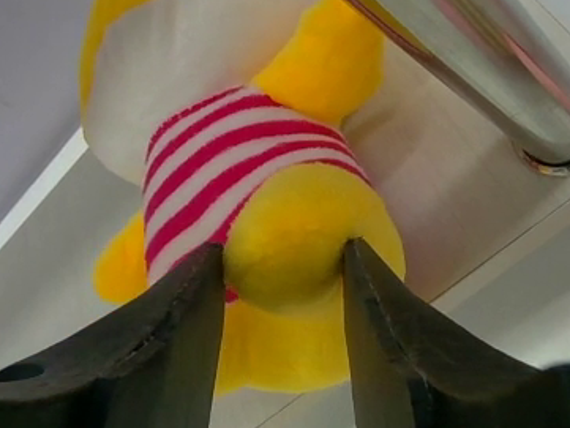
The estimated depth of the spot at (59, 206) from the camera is 369 millimeters.
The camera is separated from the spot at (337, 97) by 184 millimeters.
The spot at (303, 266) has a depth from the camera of 144 millimeters.
